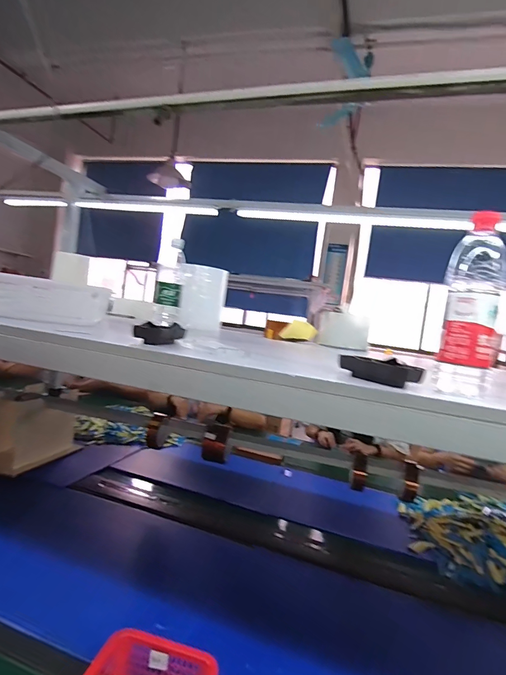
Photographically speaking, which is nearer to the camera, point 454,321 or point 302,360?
point 454,321

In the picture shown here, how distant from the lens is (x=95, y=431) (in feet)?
4.518

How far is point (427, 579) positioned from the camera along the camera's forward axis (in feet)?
2.825

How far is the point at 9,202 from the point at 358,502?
1928 mm

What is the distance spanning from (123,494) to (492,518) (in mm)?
992

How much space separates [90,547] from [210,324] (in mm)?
677

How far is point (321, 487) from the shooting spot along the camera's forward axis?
4.174 feet

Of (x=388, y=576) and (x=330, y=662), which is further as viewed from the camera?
(x=388, y=576)

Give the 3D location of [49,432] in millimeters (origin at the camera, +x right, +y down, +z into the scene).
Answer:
(-595, 279, 1120)

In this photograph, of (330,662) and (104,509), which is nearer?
(330,662)

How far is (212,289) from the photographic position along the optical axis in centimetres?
120.0

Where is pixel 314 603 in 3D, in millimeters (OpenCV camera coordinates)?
(123, 532, 765)

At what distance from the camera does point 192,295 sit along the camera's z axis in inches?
45.87

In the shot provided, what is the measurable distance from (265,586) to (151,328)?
61.0cm

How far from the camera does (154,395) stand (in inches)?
70.36

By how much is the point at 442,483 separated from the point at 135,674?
121.4cm

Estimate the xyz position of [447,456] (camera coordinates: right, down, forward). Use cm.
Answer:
(80.5, 49.4, 158.4)

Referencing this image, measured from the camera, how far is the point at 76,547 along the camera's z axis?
2.898 feet

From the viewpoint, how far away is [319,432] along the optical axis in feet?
5.693

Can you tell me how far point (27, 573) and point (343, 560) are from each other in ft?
2.313

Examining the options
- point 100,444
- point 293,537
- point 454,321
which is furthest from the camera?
point 100,444

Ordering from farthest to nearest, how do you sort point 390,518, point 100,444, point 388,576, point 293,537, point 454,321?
1. point 100,444
2. point 390,518
3. point 293,537
4. point 388,576
5. point 454,321

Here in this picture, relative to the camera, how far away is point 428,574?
0.875 metres
